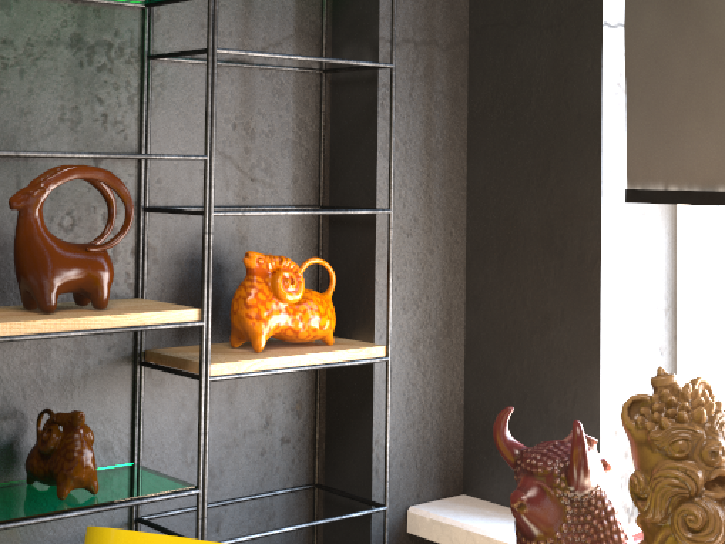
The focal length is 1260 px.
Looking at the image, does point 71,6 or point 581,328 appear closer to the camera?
point 71,6

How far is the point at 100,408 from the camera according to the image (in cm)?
278

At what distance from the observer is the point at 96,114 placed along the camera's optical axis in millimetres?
2708

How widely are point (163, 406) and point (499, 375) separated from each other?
2.67ft

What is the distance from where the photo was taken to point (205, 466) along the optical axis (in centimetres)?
263

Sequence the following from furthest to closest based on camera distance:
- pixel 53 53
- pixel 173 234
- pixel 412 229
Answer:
pixel 412 229, pixel 173 234, pixel 53 53

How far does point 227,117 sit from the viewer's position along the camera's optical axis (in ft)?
9.58

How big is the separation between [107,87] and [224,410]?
0.80 meters

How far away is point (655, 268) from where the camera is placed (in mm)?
2978

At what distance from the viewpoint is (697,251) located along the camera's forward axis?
2.99 meters

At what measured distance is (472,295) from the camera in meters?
3.18

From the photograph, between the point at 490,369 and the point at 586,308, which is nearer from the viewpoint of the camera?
the point at 586,308

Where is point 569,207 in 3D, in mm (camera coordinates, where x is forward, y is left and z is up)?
(2914, -479, 150)

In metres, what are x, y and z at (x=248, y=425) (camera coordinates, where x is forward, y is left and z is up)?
(3.03, 0.27, -0.35)

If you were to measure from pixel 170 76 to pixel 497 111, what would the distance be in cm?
81

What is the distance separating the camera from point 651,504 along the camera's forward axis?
1927 mm

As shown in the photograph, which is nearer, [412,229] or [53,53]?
[53,53]

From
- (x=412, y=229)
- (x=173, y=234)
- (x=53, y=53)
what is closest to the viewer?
(x=53, y=53)

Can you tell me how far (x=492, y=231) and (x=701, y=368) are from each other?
593 mm

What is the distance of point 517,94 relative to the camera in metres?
3.02

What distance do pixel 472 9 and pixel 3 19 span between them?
46.1 inches

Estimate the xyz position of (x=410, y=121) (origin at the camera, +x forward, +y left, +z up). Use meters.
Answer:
(3.04, -0.12, 0.36)

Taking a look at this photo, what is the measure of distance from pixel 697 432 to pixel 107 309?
122cm
